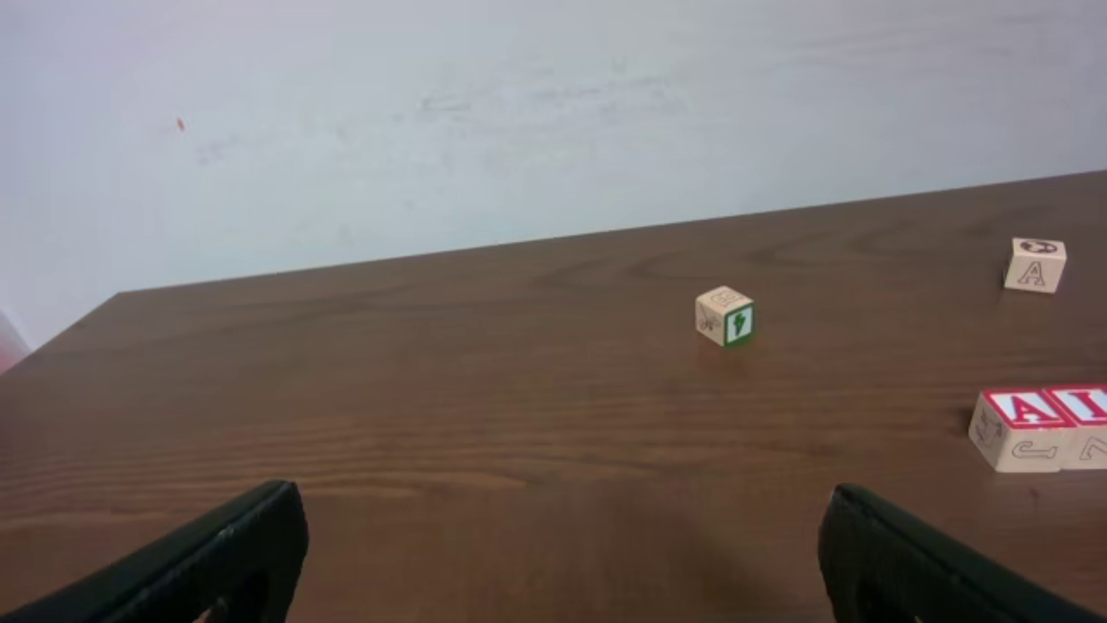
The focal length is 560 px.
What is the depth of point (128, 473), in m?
0.378
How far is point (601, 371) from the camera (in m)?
0.405
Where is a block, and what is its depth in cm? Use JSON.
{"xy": [723, 305], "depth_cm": 40.0}
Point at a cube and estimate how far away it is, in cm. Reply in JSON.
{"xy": [1021, 426], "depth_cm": 27.0}
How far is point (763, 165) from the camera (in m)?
0.610
